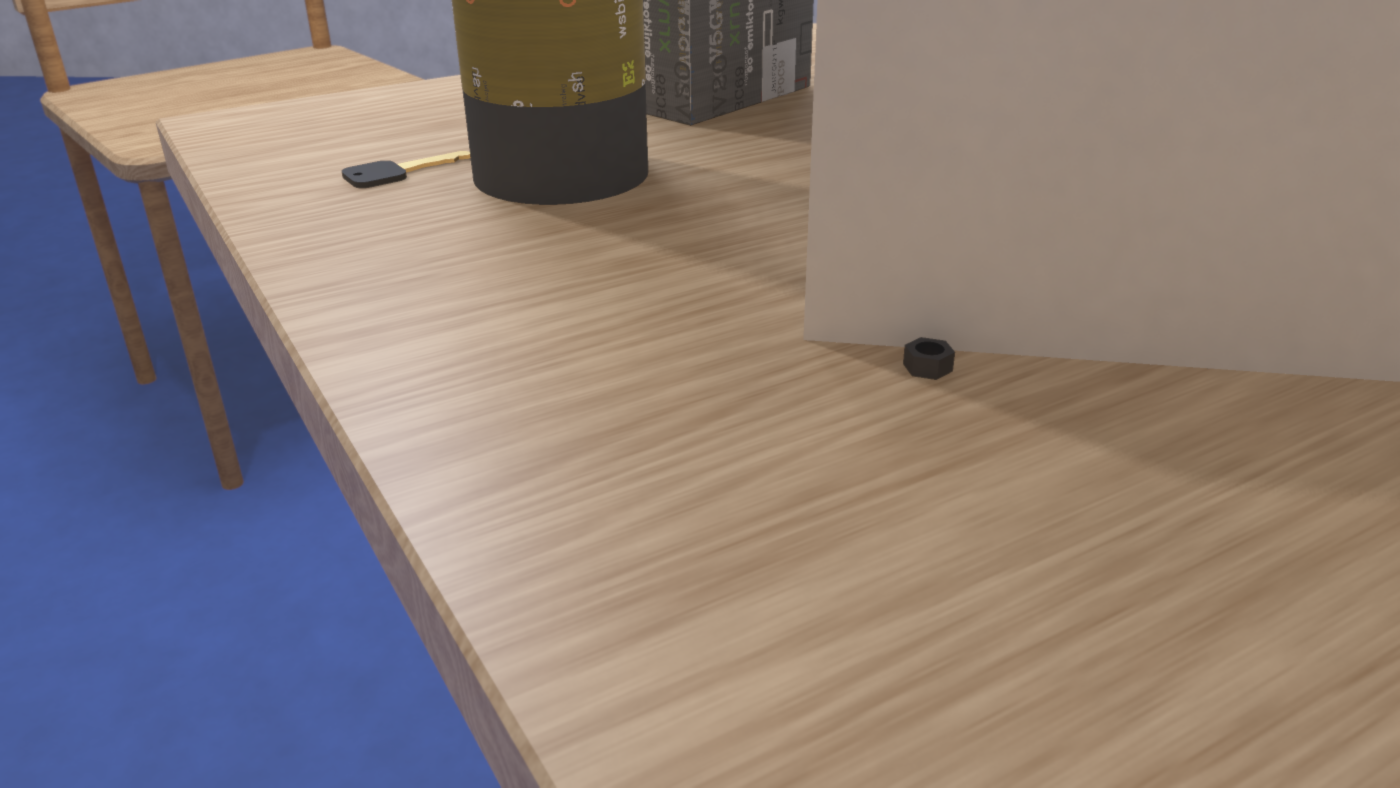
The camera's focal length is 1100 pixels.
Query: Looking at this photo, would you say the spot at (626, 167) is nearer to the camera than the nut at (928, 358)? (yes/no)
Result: No.
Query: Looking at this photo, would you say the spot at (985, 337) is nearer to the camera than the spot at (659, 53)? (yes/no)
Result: Yes.
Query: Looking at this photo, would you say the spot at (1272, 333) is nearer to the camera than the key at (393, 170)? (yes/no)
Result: Yes.
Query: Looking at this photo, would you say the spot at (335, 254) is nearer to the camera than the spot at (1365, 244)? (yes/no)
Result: No.
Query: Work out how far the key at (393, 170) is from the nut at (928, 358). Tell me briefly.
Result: 10.6 inches or so.
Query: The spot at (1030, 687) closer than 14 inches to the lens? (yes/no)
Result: Yes.
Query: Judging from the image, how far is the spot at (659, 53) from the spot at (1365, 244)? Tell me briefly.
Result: Roughly 13.1 inches in a straight line.
